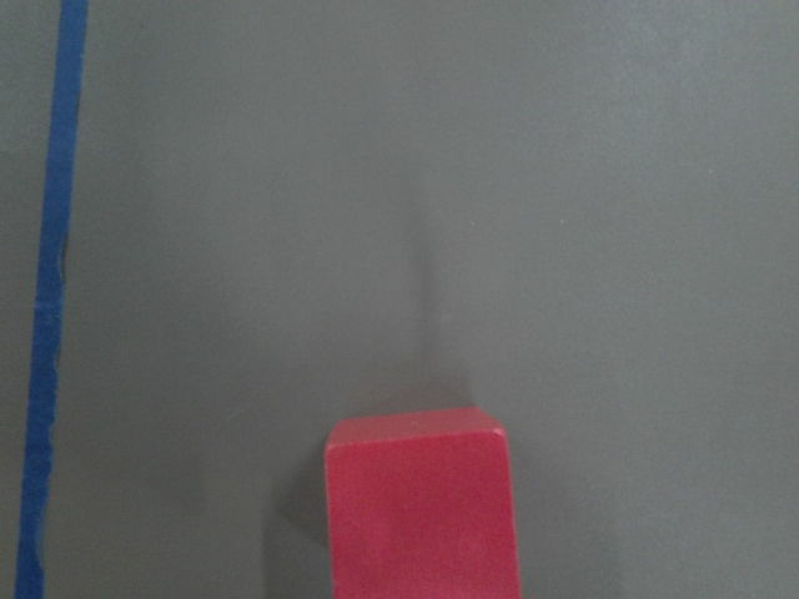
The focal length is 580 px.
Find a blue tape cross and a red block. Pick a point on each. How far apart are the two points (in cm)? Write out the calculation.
Blue tape cross: at (43, 392), depth ≈ 20.0 cm
Red block: at (420, 502), depth ≈ 14.8 cm
Gap across the image ≈ 13.0 cm
Depth gap = 20.0 - 14.8 = 5.2 cm
Distance = √(gap across the image² + depth gap²) = √(13.0² + 5.2²) = 14.0 cm
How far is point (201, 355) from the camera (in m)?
0.201
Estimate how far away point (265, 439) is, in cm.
20.0
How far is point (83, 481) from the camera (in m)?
0.198
